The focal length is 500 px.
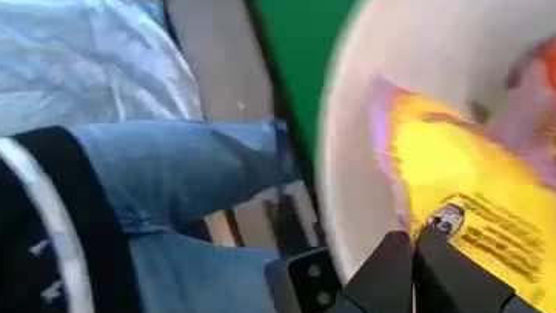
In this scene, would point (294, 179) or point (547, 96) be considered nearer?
point (547, 96)

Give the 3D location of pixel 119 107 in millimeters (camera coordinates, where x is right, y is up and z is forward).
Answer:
(-596, 189, 2074)

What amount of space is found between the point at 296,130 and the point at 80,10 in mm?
1998

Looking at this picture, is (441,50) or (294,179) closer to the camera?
(441,50)

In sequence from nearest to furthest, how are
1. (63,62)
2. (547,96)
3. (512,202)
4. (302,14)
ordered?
(512,202) < (547,96) < (302,14) < (63,62)

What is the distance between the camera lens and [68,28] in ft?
6.83

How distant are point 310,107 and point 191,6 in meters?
1.84

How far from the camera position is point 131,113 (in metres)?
2.09

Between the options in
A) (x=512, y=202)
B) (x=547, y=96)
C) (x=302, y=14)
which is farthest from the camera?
(x=302, y=14)

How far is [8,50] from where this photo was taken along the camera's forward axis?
1.98m

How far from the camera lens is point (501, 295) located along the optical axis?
68 mm

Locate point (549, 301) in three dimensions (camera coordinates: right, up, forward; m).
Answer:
(0.063, -0.034, 0.107)

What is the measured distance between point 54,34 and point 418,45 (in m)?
2.13

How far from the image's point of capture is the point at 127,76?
6.953 ft

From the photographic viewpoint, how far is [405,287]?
73mm

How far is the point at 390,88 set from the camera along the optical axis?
0.15 m

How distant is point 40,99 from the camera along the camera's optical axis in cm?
196.8

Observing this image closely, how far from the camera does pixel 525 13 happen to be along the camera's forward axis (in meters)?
0.15

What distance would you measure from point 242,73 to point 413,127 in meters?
1.75

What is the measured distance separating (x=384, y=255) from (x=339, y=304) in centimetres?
2.0

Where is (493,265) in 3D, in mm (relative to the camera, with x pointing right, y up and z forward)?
(49, -25, 106)

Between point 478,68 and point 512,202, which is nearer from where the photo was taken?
point 512,202

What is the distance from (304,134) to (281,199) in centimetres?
4.8
